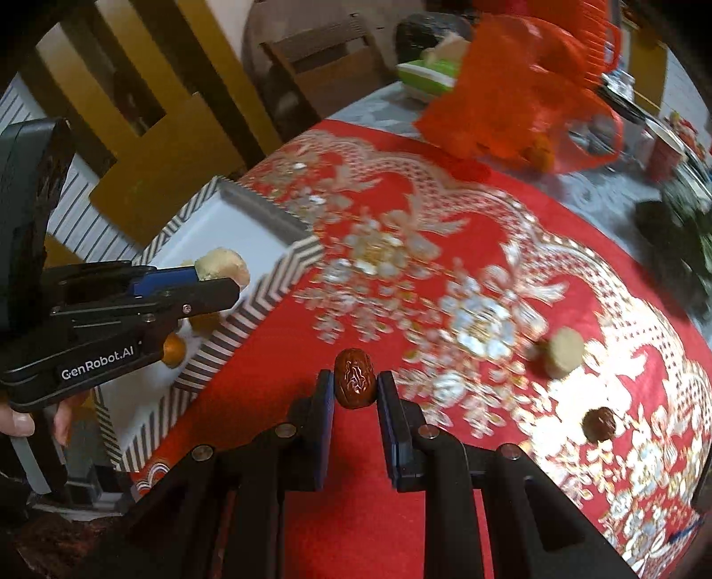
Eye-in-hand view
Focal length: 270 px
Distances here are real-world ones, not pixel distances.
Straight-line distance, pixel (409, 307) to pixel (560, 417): 5.6 inches.
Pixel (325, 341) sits 8.2 inches from the camera.
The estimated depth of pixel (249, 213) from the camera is 11.9 inches.
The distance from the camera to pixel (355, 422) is 7.0 inches.
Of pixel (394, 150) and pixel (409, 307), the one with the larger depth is pixel (394, 150).
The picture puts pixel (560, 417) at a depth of 5.4 inches.
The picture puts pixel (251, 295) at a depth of 8.0 inches.
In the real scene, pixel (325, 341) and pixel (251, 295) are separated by 2.7 inches, point to point.
